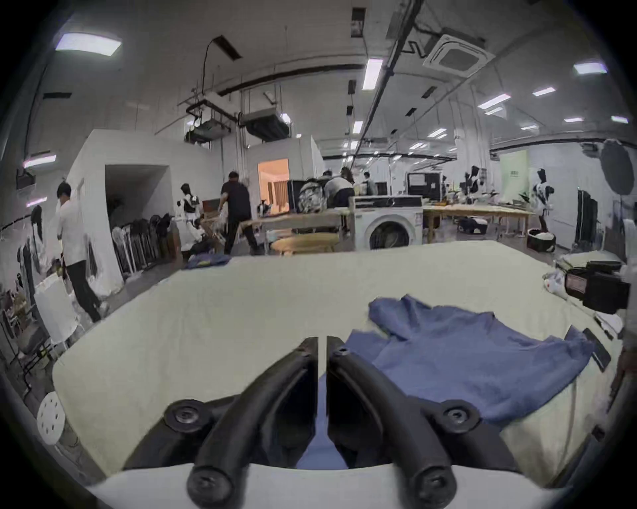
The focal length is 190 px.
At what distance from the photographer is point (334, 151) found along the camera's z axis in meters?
8.120

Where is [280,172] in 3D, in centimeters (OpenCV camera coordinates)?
(-136.5, -297.3, 626.6)

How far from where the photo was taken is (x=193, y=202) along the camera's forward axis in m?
3.083

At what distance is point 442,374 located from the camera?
25.1 cm

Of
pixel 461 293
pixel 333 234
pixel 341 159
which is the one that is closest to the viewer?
pixel 461 293

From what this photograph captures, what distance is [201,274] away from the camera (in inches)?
31.27

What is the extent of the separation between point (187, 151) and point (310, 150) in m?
3.889

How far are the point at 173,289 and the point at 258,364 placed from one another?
60.1 cm

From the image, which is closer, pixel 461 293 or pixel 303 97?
pixel 461 293

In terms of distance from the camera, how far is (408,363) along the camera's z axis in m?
0.295

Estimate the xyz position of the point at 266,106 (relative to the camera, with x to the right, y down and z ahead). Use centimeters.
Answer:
(-216.5, -610.8, 600.1)

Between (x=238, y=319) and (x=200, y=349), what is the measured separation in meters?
0.141

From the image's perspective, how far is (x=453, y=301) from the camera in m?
0.454

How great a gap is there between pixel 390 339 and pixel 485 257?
2.565ft

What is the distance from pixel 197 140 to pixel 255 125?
1997 mm

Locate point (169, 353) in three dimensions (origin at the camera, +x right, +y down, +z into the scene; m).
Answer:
(-0.358, 0.235, 0.316)

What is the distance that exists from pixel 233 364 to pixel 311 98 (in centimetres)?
861.8

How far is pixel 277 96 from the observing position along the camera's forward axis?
546.3 centimetres

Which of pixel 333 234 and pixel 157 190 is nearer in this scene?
pixel 333 234

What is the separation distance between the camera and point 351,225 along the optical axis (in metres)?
1.581

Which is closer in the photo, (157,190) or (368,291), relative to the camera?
(368,291)

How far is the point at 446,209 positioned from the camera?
1.363 meters

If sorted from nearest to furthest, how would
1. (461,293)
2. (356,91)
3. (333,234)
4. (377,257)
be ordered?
1. (461,293)
2. (377,257)
3. (333,234)
4. (356,91)
